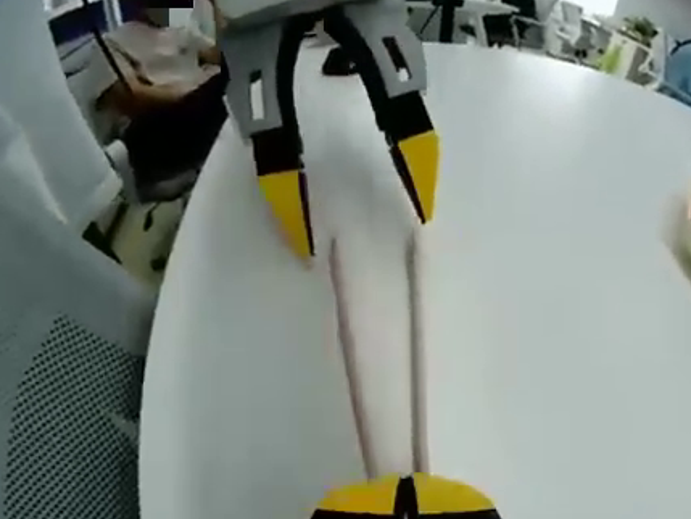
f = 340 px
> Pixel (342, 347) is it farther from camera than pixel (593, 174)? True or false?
False.
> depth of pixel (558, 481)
10.9 centimeters.
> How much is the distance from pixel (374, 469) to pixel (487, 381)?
6.8 centimeters.
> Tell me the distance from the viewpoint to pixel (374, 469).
12.5 centimeters.
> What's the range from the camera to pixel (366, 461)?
12.8 centimeters.
